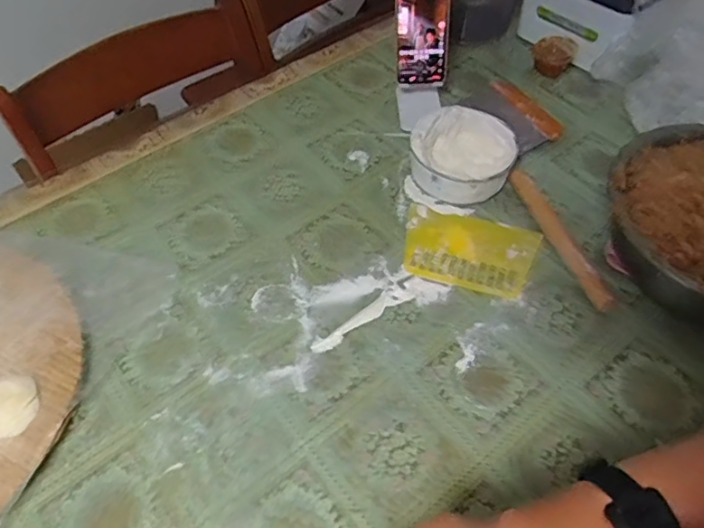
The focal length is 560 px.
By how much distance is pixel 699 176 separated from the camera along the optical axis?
67.3 cm

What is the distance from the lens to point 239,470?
0.565m

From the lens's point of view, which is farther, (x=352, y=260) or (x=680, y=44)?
(x=680, y=44)

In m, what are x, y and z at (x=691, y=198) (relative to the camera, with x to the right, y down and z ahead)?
(0.395, -0.076, 0.659)

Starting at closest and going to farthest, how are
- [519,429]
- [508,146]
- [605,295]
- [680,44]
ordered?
1. [519,429]
2. [605,295]
3. [508,146]
4. [680,44]

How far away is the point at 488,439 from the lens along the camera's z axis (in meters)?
0.578

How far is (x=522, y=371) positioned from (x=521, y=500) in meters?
0.138

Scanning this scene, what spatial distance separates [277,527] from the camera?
532mm

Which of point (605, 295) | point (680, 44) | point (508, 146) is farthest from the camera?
point (680, 44)

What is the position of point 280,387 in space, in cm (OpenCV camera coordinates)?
(-7.7, 13.3, 60.7)

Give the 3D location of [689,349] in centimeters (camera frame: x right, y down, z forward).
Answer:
(38.0, 9.6, 63.7)

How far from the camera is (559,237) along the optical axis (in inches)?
28.26

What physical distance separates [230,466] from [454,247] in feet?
1.217

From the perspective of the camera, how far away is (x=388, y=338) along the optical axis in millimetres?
645

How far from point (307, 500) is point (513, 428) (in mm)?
222

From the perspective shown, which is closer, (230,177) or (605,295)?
(605,295)

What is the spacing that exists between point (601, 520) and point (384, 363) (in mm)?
309

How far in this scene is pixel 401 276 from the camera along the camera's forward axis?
0.689 meters

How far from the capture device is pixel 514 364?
0.629 metres

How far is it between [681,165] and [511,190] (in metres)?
0.200

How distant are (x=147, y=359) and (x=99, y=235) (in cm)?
20.2

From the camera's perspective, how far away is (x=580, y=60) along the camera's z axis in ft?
2.979

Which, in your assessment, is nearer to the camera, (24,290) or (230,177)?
(24,290)
